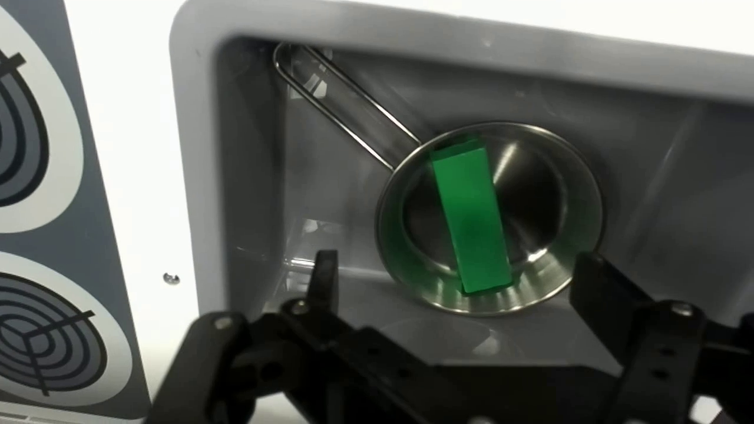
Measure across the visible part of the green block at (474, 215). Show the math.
Real span ≈ 2.9 cm
Opposite edges: (446, 222), (498, 210)
Apparent span = √((498 − 446)² + (222 − 210)²) = 53 px
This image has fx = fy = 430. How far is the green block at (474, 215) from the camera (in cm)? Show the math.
Depth = focal length × real span / apparent span = 430 × 2.9 / 53 = 23.5 cm
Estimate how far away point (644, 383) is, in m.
0.081
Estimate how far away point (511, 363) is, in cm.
25.3
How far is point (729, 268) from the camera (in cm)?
18.9
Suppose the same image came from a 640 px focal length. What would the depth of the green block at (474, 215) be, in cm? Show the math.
Depth = focal length × real span / apparent span = 640 × 2.9 / 53 = 35.0 cm
